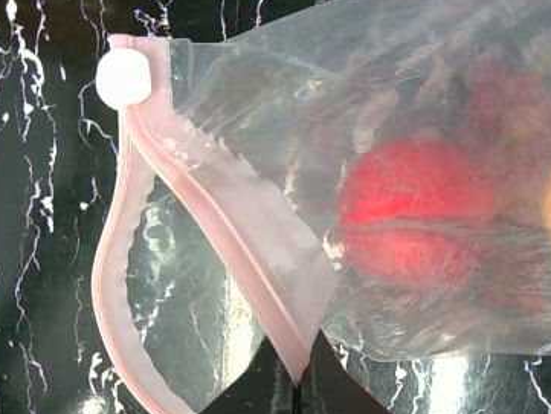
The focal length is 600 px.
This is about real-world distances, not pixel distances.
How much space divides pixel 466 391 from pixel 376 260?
0.12 m

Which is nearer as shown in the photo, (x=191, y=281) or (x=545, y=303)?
(x=545, y=303)

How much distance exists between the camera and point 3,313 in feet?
1.56

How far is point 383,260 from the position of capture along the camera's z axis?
34.2 centimetres

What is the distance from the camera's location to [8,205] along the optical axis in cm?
46.6

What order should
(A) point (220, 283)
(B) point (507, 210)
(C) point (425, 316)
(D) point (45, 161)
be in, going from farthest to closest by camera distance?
(D) point (45, 161)
(A) point (220, 283)
(C) point (425, 316)
(B) point (507, 210)

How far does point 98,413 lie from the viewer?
45.9 centimetres

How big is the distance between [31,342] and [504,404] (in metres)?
0.36

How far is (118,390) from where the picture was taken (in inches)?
17.83

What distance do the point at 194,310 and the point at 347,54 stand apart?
8.01 inches

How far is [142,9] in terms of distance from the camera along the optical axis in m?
0.42

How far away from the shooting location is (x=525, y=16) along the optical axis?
1.144 ft

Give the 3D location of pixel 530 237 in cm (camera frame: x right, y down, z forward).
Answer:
(14.4, 1.7, 33.1)

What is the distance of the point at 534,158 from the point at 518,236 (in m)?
0.04

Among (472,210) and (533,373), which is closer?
(472,210)

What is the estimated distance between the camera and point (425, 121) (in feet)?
1.15

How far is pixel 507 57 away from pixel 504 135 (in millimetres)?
46

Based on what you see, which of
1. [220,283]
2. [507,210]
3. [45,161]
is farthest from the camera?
[45,161]

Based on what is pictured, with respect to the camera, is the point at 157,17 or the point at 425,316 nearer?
the point at 425,316

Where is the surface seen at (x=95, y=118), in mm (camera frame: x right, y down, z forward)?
(-128, -62, 439)

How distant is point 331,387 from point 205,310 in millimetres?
335

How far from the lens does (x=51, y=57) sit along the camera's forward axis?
44.5 centimetres

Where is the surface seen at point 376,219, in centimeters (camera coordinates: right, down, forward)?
(5.8, 0.7, 34.0)
